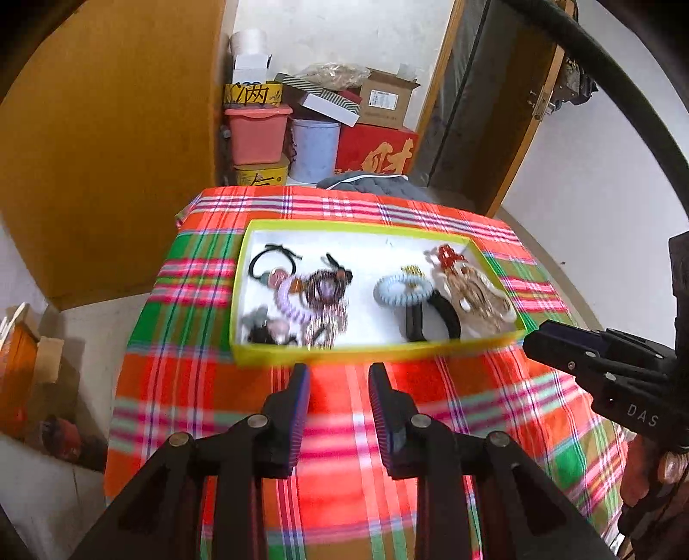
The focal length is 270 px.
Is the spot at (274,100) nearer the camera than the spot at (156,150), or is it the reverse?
spot at (156,150)

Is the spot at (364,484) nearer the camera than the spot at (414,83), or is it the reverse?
spot at (364,484)

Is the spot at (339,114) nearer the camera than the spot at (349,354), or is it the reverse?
spot at (349,354)

